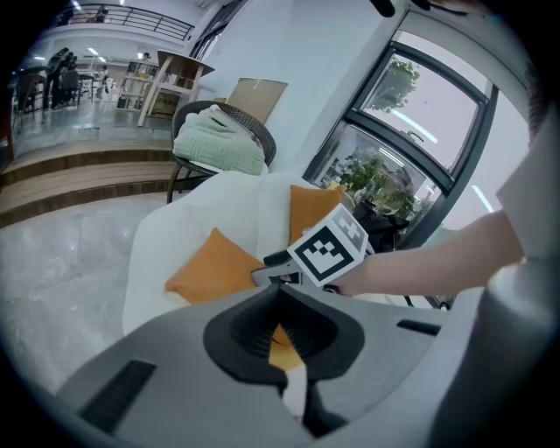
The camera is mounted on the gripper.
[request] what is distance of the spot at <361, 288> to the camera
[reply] 0.149 metres
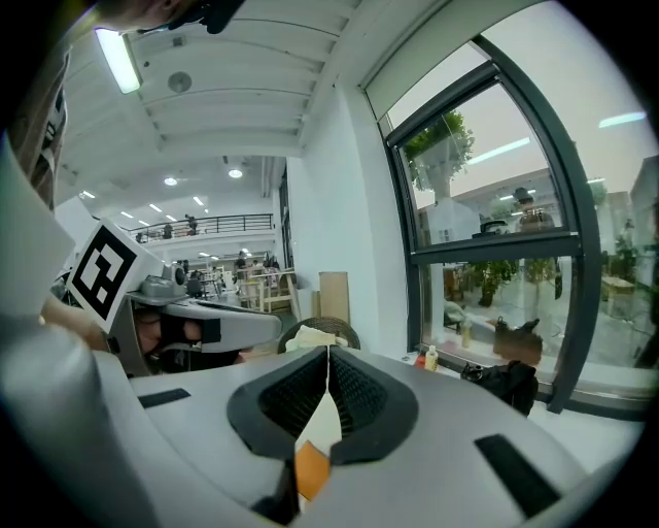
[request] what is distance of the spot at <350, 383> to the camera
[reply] 0.079 metres
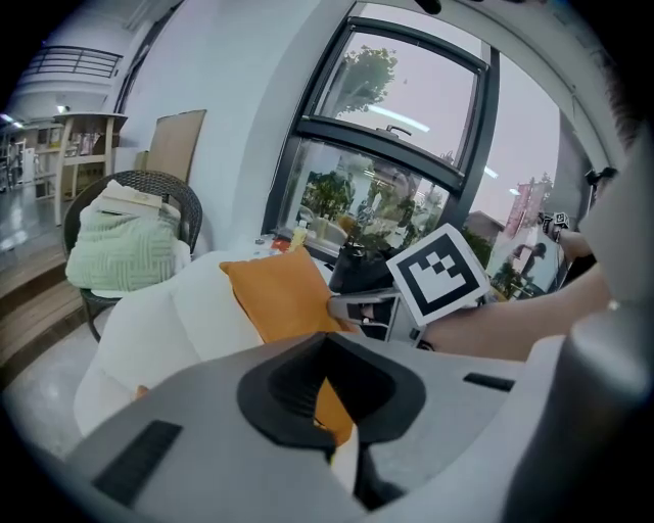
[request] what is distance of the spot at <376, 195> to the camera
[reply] 0.789 metres
